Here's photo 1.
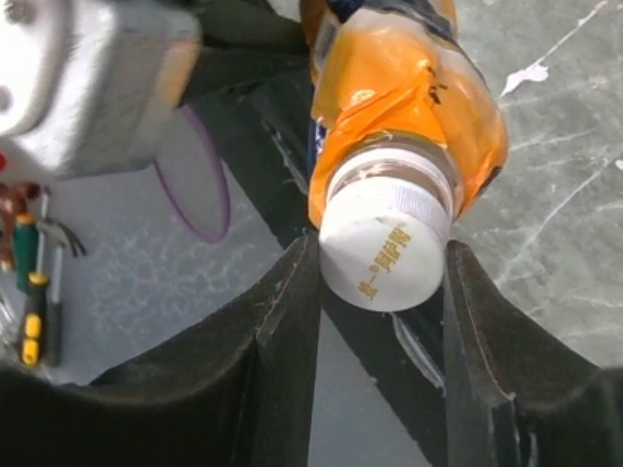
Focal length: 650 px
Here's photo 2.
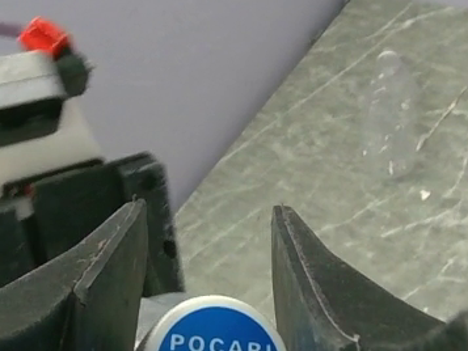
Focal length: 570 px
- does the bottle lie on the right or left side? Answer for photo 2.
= right
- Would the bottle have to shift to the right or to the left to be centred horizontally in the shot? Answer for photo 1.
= left
